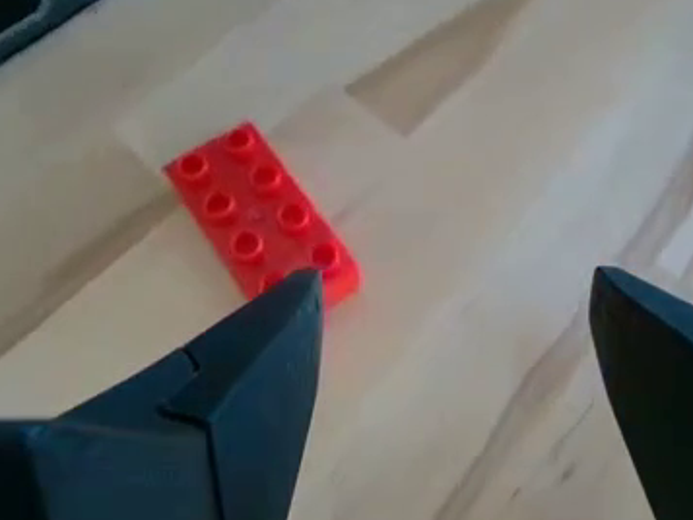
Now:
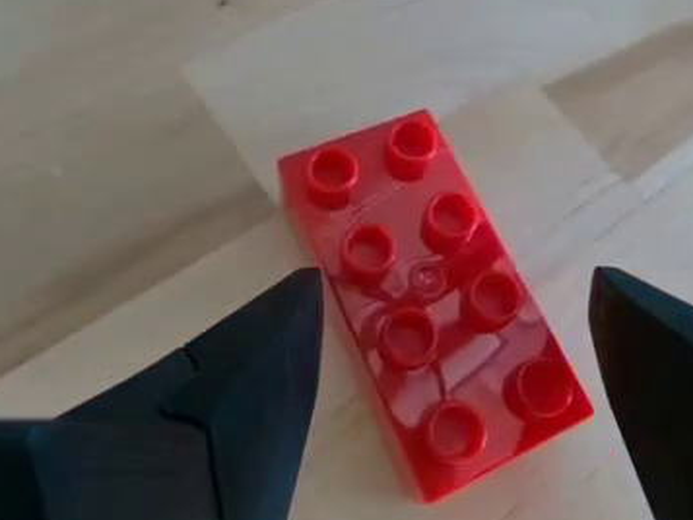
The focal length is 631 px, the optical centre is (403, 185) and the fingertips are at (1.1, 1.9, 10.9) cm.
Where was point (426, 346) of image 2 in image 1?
[256, 249]
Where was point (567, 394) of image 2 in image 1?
[336, 257]
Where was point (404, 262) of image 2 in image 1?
[240, 207]
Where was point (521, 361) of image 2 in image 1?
[312, 246]
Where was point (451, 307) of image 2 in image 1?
[269, 225]
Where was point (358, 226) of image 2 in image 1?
[211, 193]
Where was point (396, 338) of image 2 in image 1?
[240, 248]
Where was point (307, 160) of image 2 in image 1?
[177, 164]
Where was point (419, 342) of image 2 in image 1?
[251, 248]
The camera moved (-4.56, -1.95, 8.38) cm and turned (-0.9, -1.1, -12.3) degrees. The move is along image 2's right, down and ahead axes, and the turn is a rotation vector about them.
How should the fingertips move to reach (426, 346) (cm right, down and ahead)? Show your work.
Same point in image 1: (256, 249)
Lens distortion: small
With the camera's turn undone = (256, 249) rotated by (0.9, 1.1, 12.3) degrees = (260, 208)
Shift in x = 260 − 426 = -166 px
Pixels from centre = 260 − 403 = -143 px
Depth = (focal length × move right − pixels from centre × move ahead) ÷ shift = (631 × (-4.56) − (-143) × 8.38) ÷ (-166) = (-2877.36 − (-1198.34)) ÷ (-166) = -1679.02 ÷ (-166) = 10.1 cm
Right of the camera = (x − centre x) × depth ÷ focal length = (426 − 403) × 10.1 ÷ 631 = 0.4 cm
Down from the camera = (y − centre y) × depth ÷ focal length = (346 − 185) × 10.1 ÷ 631 = 2.6 cm
Offset = (right, down, depth) − fingertips = (0.4, 2.6, 10.1) − (1.1, 1.9, 10.9) = (-0.7, 0.7, -0.8) cm
Between the fingers? yes
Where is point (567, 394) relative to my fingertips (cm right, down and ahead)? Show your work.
Same point in image 1: (336, 257)
Lens distortion: small
With the camera's turn undone = (336, 257) rotated by (0.9, 1.1, 12.3) degrees = (336, 232)
Shift in x = 336 − 567 = -231 px
Pixels from centre = 336 − 403 = -67 px
Depth = (focal length × move right − pixels from centre × move ahead) ÷ shift = (631 × (-4.56) − (-67) × 8.38) ÷ (-231) = (-2877.36 − (-561.46)) ÷ (-231) = -2315.9 ÷ (-231) = 10.0 cm
Right of the camera = (x − centre x) × depth ÷ focal length = (567 − 403) × 10.0 ÷ 631 = 2.6 cm
Down from the camera = (y − centre y) × depth ÷ focal length = (394 − 185) × 10.0 ÷ 631 = 3.3 cm
Offset = (right, down, depth) − fingertips = (2.6, 3.3, 10.0) − (1.1, 1.9, 10.9) = (1.5, 1.4, -0.9) cm
Between the fingers? maybe
